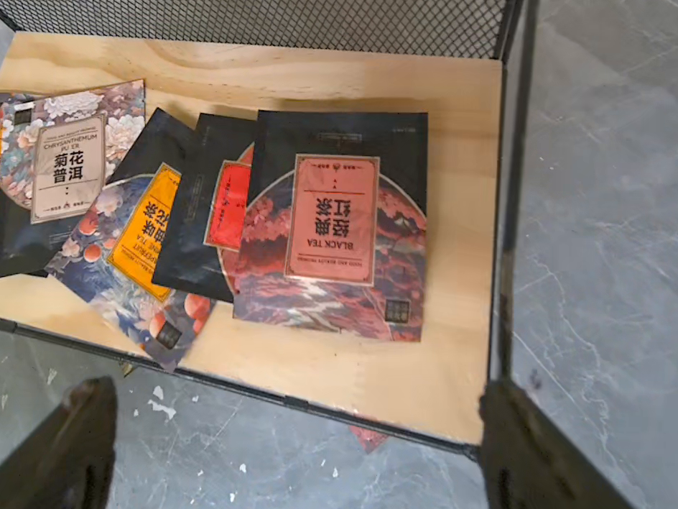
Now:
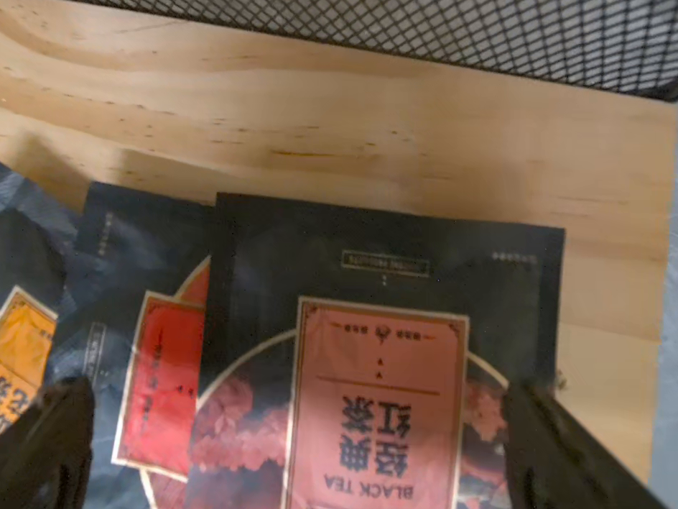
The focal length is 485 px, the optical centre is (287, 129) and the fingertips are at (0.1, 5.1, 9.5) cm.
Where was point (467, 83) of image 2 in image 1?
[388, 60]
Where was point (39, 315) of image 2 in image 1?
[173, 174]
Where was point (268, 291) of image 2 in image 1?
[282, 154]
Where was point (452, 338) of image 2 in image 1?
[370, 167]
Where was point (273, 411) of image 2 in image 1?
[282, 210]
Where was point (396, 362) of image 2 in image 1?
[343, 180]
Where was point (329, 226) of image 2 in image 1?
[311, 122]
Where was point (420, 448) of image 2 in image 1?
[355, 222]
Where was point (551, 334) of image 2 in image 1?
[424, 164]
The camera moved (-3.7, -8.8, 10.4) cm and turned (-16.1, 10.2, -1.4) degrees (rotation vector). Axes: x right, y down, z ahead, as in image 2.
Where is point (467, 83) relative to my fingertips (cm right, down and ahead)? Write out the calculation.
Match in image 1: (388, 60)
Lens distortion: small
Corrected for the turn = (388, 60) rotated by (16.1, -10.2, 1.4) degrees = (308, -84)
Shift in y = -84 - 83 = -167 px
Pixels from centre = -84 - 129 = -213 px
Depth = (focal length * move down - pixels from centre * move ahead) / shift = (485 * (-8.8) - (-213) * 10.4) / (-167) = (-4268 - (-2215.2)) / (-167) = -2052.8 / (-167) = 12.3 cm
Right of the camera = (x - centre x) * depth / focal length = (467 - 287) * 12.3 / 485 = 4.6 cm
Down from the camera = (y - centre y) * depth / focal length = (83 - 129) * 12.3 / 485 = -1.2 cm
From the fingertips = (right, down, depth) - fingertips = (4.6, -1.2, 12.3) - (0.1, 5.1, 9.5) = (4.5, -6.3, 2.8) cm
Between the fingers? no
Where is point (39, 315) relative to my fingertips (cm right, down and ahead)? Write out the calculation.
Match in image 1: (173, 174)
Lens distortion: small
Corrected for the turn = (173, 174) rotated by (16.1, -10.2, 1.4) degrees = (74, 30)
Shift in y = 30 - 315 = -285 px
Pixels from centre = 30 - 129 = -99 px
Depth = (focal length * move down - pixels from centre * move ahead) / shift = (485 * (-8.8) - (-99) * 10.4) / (-285) = (-4268 - (-1029.6)) / (-285) = -3238.4 / (-285) = 11.4 cm
Right of the camera ~ -5.9 cm
Down from the camera ~ 4.1 cm
From the fingertips = (right, down, depth) - fingertips = (-5.9, 4.1, 11.4) - (0.1, 5.1, 9.5) = (-6.0, -1.0, 1.9) cm
Between the fingers? no
